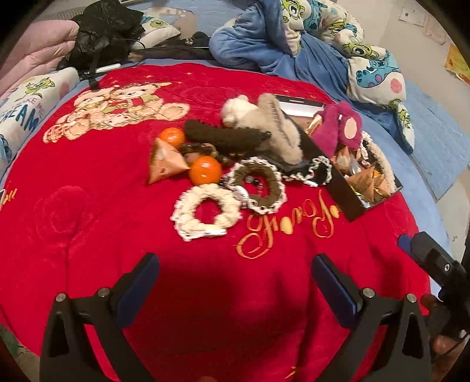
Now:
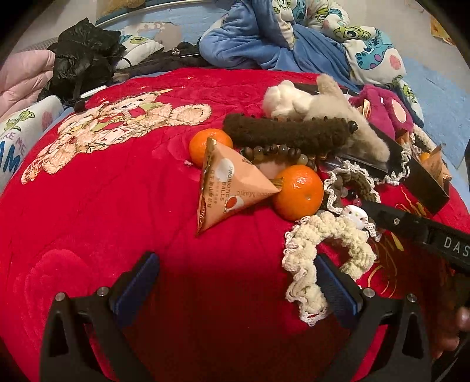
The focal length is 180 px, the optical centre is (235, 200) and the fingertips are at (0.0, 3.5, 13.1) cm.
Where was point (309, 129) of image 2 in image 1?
[231, 134]
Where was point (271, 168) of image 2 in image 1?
[194, 156]
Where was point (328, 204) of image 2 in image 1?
[227, 183]
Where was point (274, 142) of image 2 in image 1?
[206, 141]
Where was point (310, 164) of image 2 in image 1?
[218, 157]
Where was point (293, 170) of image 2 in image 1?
[202, 158]
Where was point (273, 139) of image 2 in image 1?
[206, 139]
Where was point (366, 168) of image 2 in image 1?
[276, 166]
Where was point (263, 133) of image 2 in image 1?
[203, 134]
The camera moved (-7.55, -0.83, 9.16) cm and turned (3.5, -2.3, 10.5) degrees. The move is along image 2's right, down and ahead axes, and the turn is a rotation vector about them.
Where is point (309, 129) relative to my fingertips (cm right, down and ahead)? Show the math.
In image 1: (231, 134)
Lens distortion: too large to triangulate
Estimated depth ≈ 13.7 cm
Right of the camera ≈ 6.3 cm
Down from the camera ≈ -6.2 cm
Offset = (right, down, depth) - fingertips = (6.3, -6.2, 13.7) - (0.0, 3.5, 13.1) = (6.3, -9.7, 0.6) cm
Would the fingertips close on that exact spot? no
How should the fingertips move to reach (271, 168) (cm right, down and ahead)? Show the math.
In image 1: (194, 156)
Lens distortion: small
With the camera's turn undone = (194, 156) rotated by (-3.5, 2.3, -10.5) degrees = (196, 175)
Disparity in x = 196 - 271 = -75 px
Pixels from centre = 196 - 235 = -39 px
Depth = (focal length · move right - pixels from centre · move ahead) / disparity = (180 · (-7.55) - (-39) · 9.16) / (-75) = (-1359 - (-357.24)) / (-75) = -1001.76 / (-75) = 13.4 cm
Right of the camera = (x - centre x) · depth / focal length = (271 - 235) · 13.4 / 180 = 2.7 cm
Down from the camera = (y - centre y) · depth / focal length = (168 - 200) · 13.4 / 180 = -2.4 cm
Offset = (right, down, depth) - fingertips = (2.7, -2.4, 13.4) - (0.0, 3.5, 13.1) = (2.7, -5.9, 0.3) cm
Would the fingertips close on that exact spot? no
